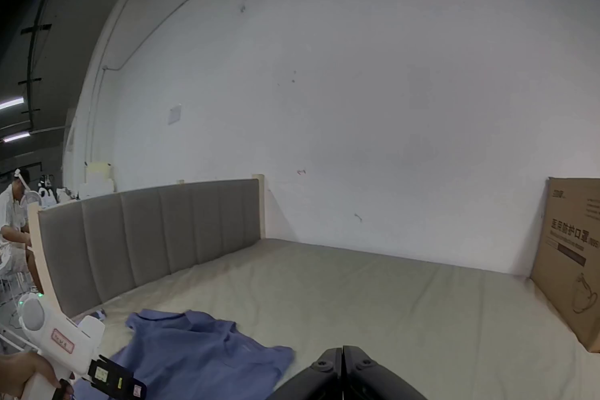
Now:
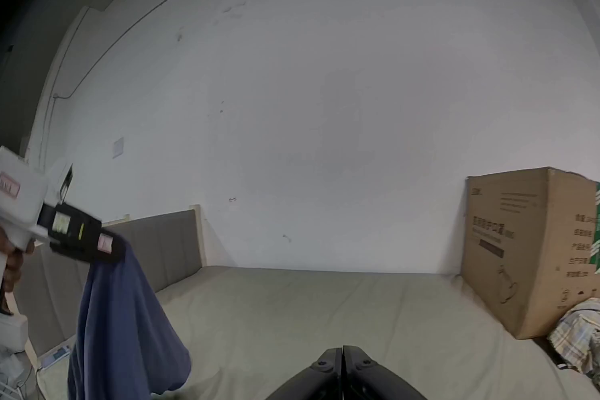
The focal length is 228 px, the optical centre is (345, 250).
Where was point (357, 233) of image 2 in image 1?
[434, 221]
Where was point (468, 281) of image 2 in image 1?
[539, 285]
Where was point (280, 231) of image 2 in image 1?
[351, 209]
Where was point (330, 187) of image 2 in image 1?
[410, 169]
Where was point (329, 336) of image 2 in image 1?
[414, 329]
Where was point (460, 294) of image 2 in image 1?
[534, 299]
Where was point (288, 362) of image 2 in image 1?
[375, 354]
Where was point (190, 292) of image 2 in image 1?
[249, 263]
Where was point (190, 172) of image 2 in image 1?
[255, 140]
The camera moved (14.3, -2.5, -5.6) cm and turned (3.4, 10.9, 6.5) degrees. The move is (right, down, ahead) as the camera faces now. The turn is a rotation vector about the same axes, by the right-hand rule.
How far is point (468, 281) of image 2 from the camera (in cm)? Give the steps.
Match in image 1: (539, 285)
Lens distortion: too large to triangulate
Estimated depth ≈ 99.8 cm
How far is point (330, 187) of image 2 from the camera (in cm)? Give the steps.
Match in image 1: (410, 169)
Lens distortion: too large to triangulate
Estimated depth ≈ 110.6 cm
